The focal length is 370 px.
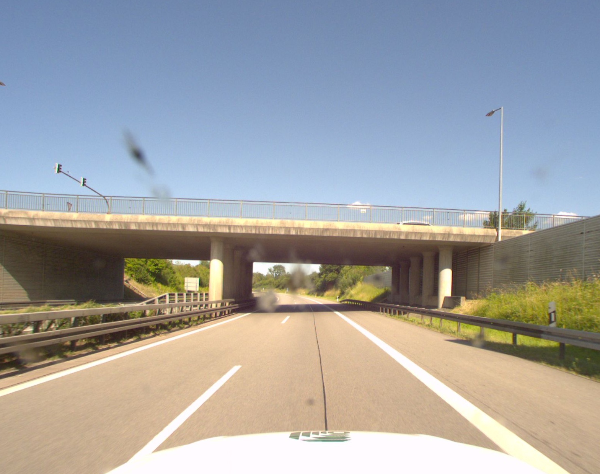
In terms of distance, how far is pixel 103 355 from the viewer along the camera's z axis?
32.5 ft

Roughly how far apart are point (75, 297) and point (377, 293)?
1433 inches

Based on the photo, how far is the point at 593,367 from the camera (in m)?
6.87

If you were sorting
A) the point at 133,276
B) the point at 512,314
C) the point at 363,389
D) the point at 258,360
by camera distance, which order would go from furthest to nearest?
1. the point at 133,276
2. the point at 512,314
3. the point at 258,360
4. the point at 363,389

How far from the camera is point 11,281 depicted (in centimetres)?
2761

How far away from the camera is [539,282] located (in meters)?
19.0

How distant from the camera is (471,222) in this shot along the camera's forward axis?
24675 millimetres

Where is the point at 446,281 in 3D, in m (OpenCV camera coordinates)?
(10.55, 3.18, 26.06)

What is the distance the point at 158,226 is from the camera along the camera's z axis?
24.5 meters

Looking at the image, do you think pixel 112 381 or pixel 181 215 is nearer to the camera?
pixel 112 381

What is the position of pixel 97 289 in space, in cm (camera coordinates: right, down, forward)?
(-2070, 541, 3865)

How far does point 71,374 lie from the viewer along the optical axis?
7.39m

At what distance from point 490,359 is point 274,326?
36.5 ft

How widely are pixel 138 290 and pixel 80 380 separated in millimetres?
49244

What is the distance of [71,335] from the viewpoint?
30.3 feet

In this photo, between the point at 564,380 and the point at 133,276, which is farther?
the point at 133,276

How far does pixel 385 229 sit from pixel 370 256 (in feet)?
34.8

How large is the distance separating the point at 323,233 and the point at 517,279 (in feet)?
39.1

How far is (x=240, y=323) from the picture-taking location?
19989 mm

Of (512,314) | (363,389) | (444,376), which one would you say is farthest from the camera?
(512,314)

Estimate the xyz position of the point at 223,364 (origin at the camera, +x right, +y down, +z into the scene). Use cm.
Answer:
(-170, 282, 805)

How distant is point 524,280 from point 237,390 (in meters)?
20.0

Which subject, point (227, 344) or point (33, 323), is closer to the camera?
point (33, 323)
